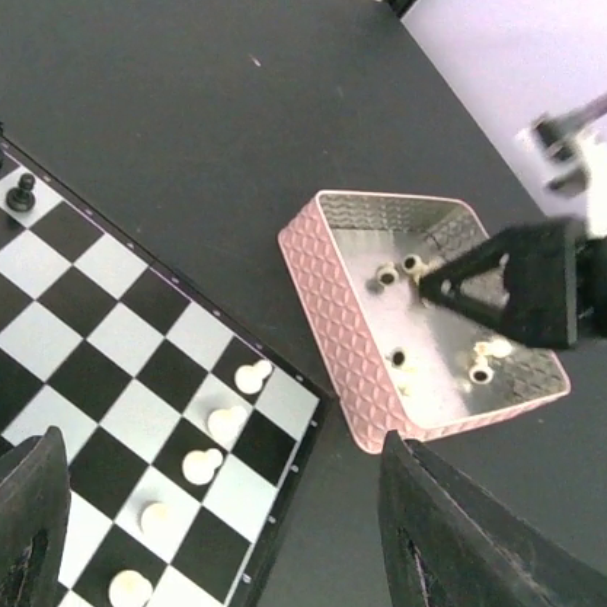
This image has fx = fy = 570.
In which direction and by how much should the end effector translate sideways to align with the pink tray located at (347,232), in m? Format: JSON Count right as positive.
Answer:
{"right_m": 0.09}
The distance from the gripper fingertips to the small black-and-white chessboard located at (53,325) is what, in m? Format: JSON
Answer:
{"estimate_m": 0.21}
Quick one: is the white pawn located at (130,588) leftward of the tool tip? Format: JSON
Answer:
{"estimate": true}
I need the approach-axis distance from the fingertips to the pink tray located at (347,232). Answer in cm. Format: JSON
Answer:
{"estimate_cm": 36}
